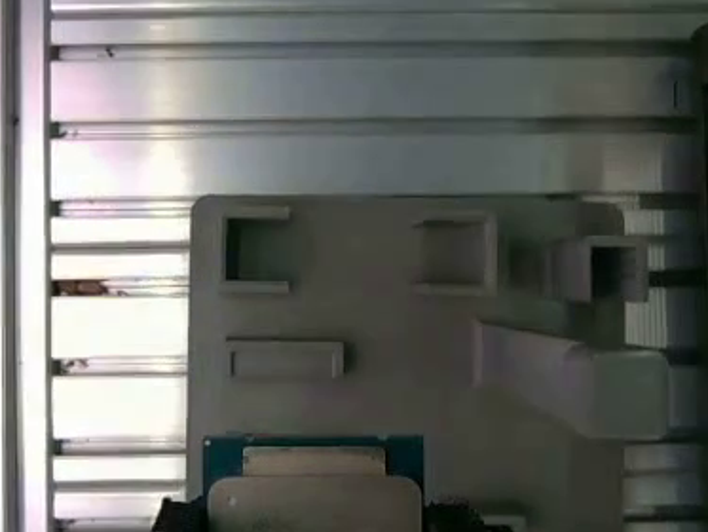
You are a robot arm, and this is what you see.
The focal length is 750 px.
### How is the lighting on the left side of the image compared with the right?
Much brighter, with overexposed glare

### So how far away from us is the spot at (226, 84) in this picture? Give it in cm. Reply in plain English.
Seen from the camera, the spot at (226, 84) lies at a depth of 37.3cm.

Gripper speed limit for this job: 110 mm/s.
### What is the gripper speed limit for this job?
110 mm/s

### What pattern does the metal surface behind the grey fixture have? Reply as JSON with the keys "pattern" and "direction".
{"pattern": "parallel grooves", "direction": "horizontal"}

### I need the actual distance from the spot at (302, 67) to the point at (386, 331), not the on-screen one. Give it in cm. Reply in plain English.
From the spot at (302, 67) to the point at (386, 331) it is 13.9cm.

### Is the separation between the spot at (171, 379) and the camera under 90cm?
Yes

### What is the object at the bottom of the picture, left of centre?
It is a flat metallic piece with rounded corners, in front of a teal board with another metallic piece on it.

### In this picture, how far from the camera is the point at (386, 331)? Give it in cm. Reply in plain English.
Along the camera's viewing axis, the point at (386, 331) is 37.7cm out.

